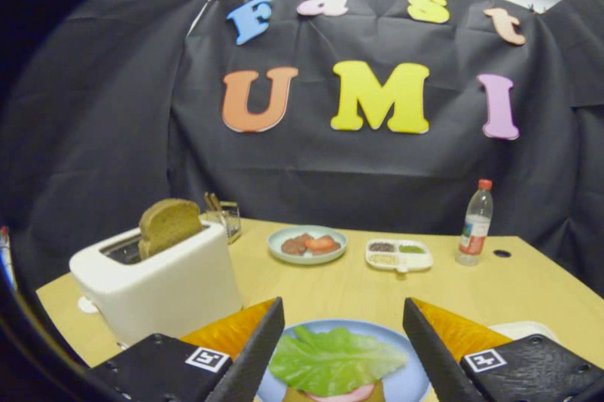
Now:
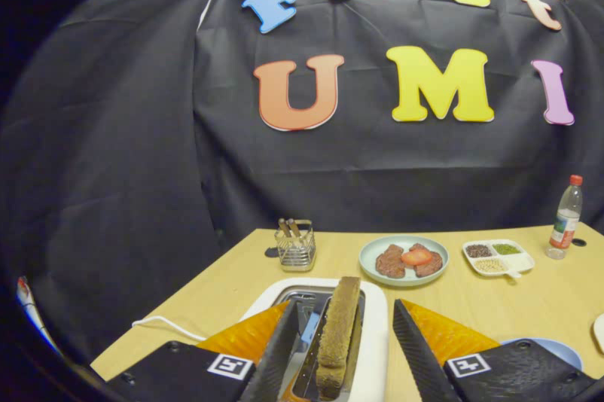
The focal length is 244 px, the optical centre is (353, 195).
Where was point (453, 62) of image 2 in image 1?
[394, 76]
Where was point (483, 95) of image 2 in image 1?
[420, 108]
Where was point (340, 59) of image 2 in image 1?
[295, 72]
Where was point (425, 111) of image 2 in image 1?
[360, 121]
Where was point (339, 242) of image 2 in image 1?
[264, 228]
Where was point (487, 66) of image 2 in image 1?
[428, 80]
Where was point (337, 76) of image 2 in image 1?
[289, 86]
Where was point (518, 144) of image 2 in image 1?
[452, 154]
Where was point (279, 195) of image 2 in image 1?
[229, 186]
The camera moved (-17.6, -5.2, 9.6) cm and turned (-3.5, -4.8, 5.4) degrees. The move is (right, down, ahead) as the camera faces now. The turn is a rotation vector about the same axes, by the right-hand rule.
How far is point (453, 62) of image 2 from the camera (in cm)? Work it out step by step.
In image 1: (394, 76)
Lens distortion: too large to triangulate
Depth ≈ 67.6 cm
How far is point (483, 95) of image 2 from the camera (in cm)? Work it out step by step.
In image 1: (420, 108)
Lens distortion: too large to triangulate
Depth ≈ 69.4 cm
